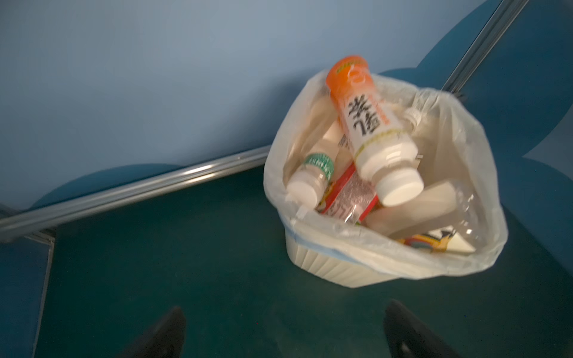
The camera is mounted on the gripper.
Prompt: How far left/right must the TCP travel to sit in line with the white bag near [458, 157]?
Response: Probably 9 inches right.

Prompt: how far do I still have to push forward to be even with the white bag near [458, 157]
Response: 7 inches forward.

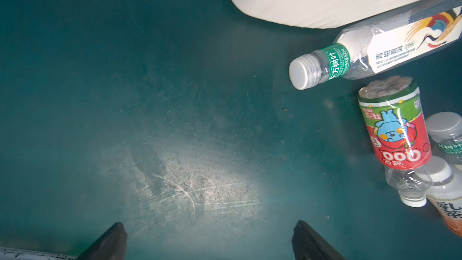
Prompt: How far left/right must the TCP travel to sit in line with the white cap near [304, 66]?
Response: Probably 5 inches right.

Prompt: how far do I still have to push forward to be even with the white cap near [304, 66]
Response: 6 inches forward.

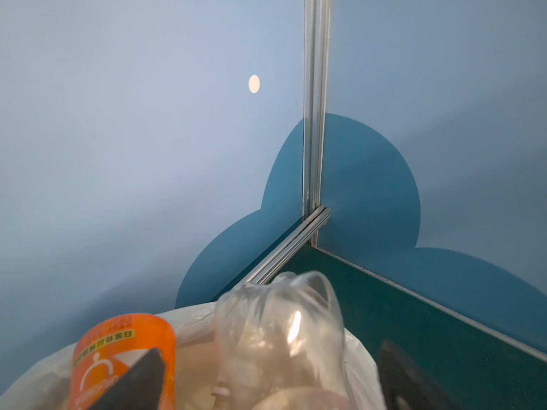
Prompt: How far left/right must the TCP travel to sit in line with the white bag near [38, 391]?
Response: Probably 6 inches left.

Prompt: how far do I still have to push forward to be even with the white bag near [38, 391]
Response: 1 inch forward.

